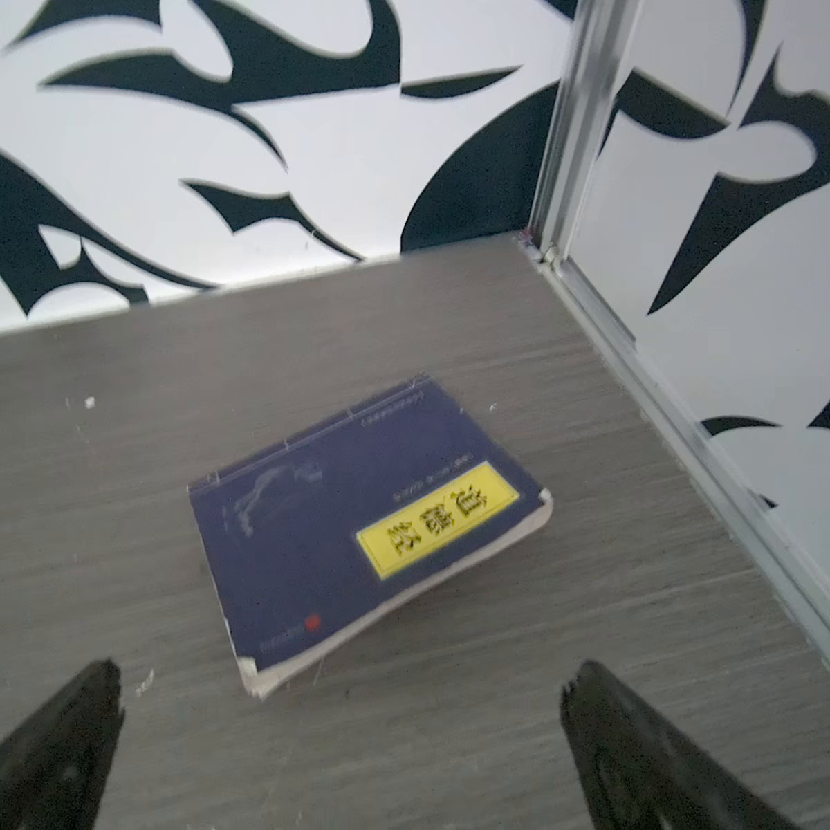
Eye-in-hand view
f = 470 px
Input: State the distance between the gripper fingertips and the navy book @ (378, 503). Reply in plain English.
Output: Around 7.1 inches, I'd say.
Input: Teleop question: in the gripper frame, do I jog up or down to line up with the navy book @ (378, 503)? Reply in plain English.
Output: Go down.
